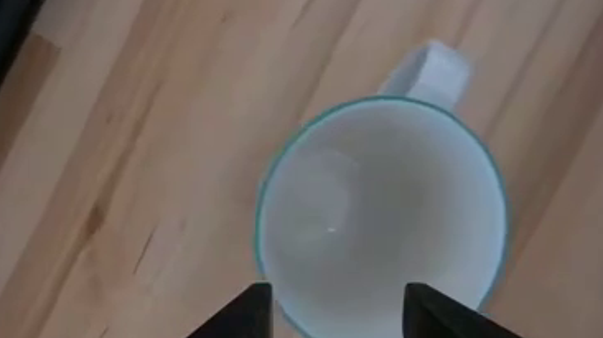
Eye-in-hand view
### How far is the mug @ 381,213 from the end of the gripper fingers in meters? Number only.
0.068

